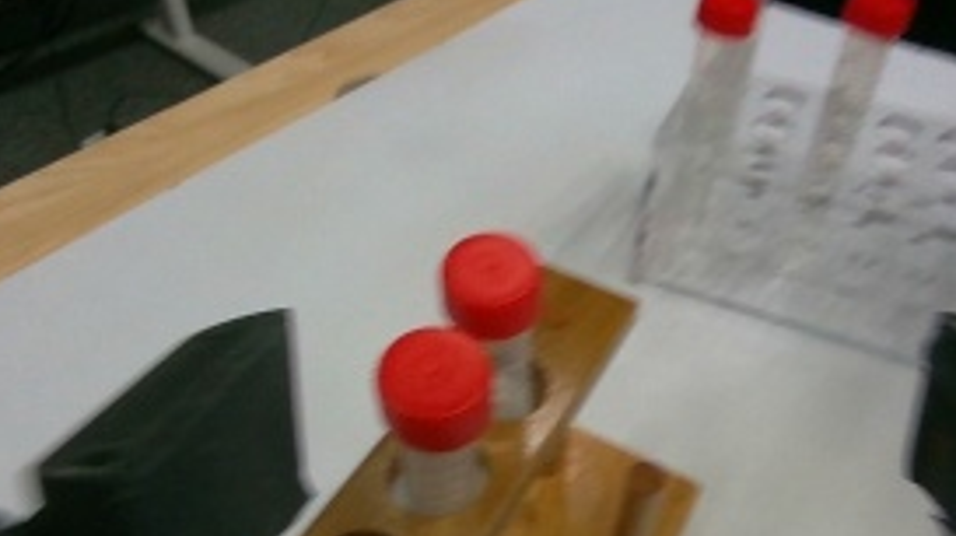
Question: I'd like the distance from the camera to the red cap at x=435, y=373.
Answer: 132 millimetres

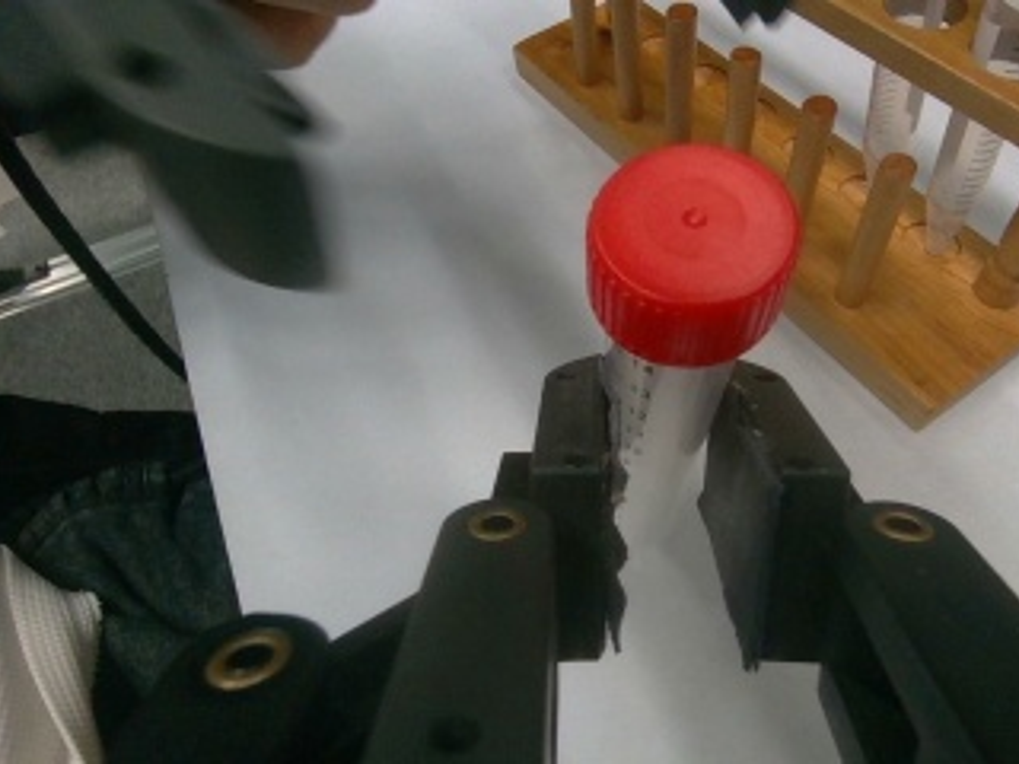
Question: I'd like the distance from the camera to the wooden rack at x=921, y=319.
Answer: 221 millimetres

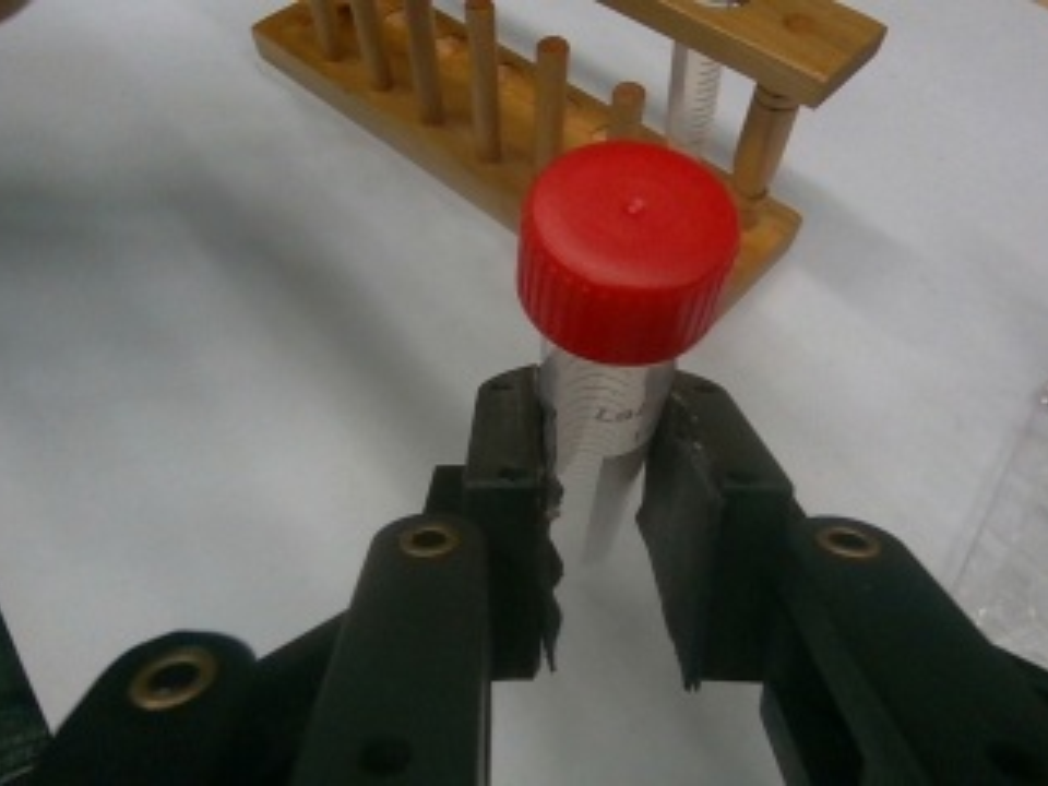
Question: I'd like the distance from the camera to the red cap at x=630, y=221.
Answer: 54 millimetres

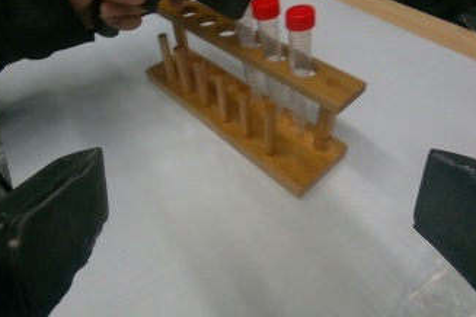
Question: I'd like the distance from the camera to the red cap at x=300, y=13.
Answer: 215 millimetres

